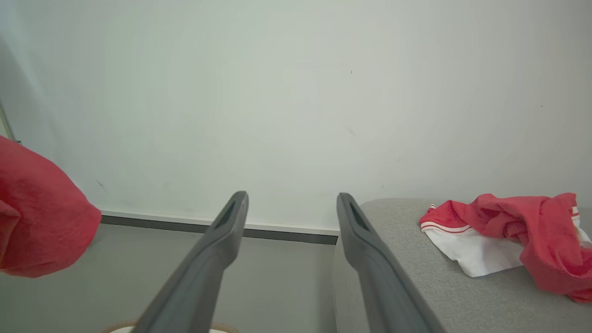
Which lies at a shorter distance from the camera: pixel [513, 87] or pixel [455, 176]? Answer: Pretty sure it's pixel [513, 87].
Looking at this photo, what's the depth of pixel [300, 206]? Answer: It's about 80.5 centimetres away.
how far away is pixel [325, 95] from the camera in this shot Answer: 64.3 centimetres from the camera.
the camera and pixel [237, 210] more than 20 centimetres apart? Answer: no
